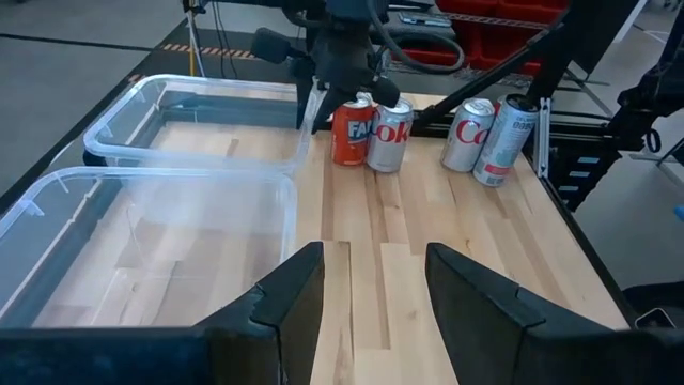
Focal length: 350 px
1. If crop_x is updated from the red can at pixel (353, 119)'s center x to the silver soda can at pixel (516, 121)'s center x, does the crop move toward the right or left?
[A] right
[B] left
[A] right
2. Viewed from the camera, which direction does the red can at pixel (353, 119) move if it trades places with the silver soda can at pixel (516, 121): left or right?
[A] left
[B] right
[B] right
